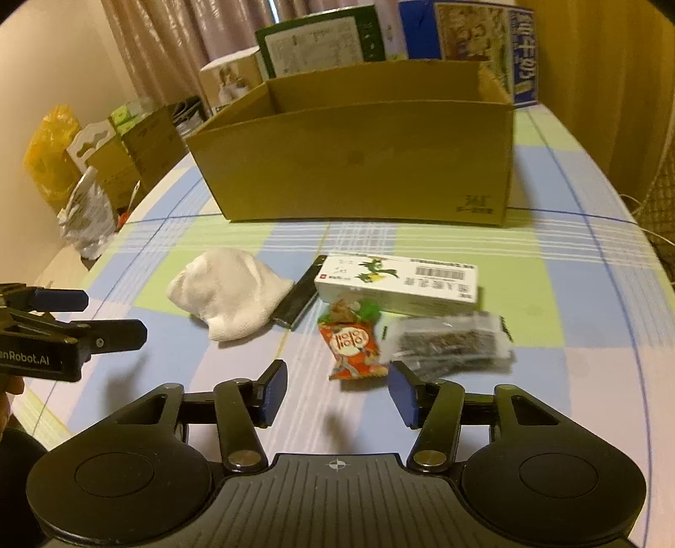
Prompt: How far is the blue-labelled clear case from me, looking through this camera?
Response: Not visible

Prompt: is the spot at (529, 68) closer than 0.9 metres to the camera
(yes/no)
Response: Yes

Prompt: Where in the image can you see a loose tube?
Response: Not in the image

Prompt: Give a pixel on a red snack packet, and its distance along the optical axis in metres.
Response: (352, 347), 0.22 metres

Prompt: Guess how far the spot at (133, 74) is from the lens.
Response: Around 1.29 metres

